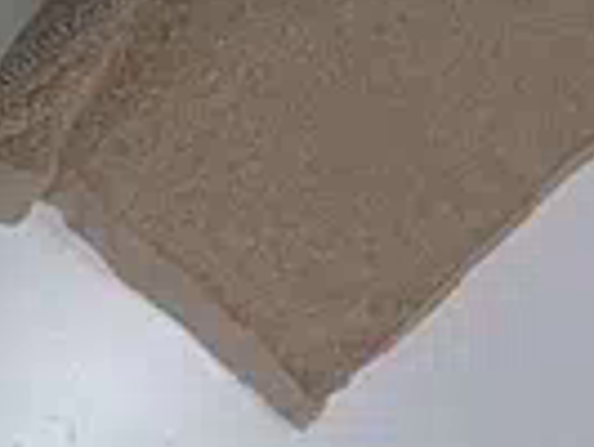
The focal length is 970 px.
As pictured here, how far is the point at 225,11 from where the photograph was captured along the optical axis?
12.76 inches

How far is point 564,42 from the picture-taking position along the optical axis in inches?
15.38

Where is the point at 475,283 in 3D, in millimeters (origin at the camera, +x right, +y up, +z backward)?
(79, -26, -436)

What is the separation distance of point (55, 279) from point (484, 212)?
7.06 inches

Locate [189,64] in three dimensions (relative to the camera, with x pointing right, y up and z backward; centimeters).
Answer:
(-3.7, 5.4, -32.6)

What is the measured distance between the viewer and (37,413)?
1.205 ft

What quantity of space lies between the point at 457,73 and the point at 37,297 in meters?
0.178

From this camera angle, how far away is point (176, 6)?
317 mm

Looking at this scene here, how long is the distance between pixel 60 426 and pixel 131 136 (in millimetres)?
120

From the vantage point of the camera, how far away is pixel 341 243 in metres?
0.388

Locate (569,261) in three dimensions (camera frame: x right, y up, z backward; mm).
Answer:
(126, -17, -456)

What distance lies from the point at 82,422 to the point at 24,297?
6.3cm

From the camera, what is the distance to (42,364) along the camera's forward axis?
35.8 cm

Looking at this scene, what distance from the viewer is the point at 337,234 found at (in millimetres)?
385

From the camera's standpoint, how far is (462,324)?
0.444m

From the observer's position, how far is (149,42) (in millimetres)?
317

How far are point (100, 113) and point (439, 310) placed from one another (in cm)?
18.7
